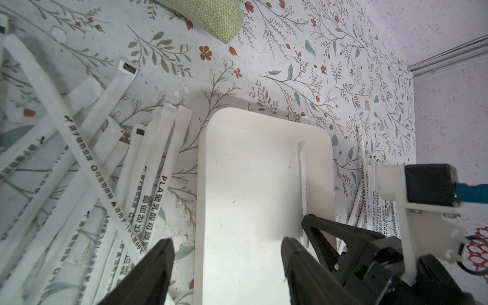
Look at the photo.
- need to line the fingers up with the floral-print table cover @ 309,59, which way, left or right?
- I'd say right.
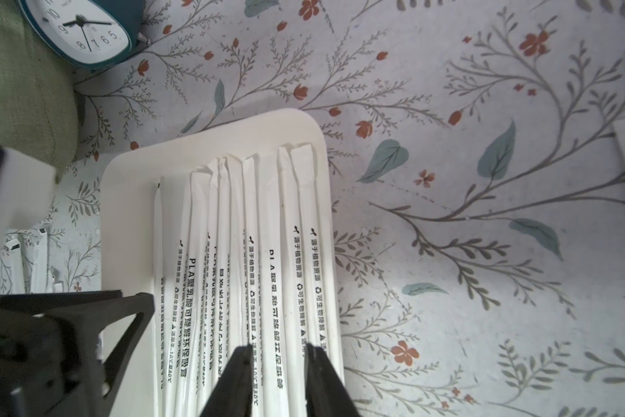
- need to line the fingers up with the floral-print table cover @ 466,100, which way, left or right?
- I'd say right.
